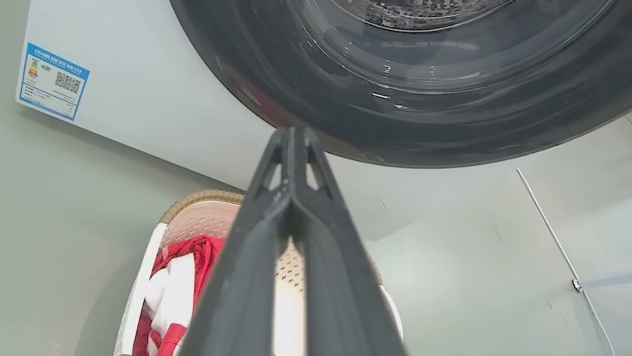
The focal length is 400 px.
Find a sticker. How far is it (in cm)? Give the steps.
Position in the image: (55, 78)
Opposite edges: (23, 71), (82, 94)
Apparent size = sqrt((82 - 23)^2 + (94 - 71)^2) = 63 px
Actual size: about 7.8 cm
Distance = focal length * actual size / apparent size = 400 * 7.8 / 63 = 49.5 cm
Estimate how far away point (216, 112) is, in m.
0.51
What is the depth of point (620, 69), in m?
0.36
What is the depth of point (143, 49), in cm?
44.9
